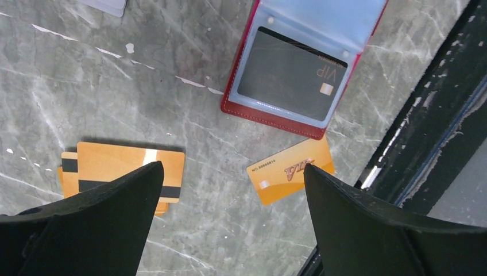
Q1. How far is the card holder at (294, 61) from me, looking through this camera, in mm? No need to be exact.
A1. approx. 200 millimeters

Q2. Could you work out how far sideways the hand has to go to line up with the card holder at (294, 61), in mm? No need to be exact.
A2. right: 47 millimeters

Q3. Along the direction of approach, how far does the orange-gold card at (276, 175) lie ahead of the tips, in mm? No need to be exact.
A3. approx. 51 millimeters

Q4. To center the gripper on the orange-gold card at (276, 175), go left or right?
A4. right

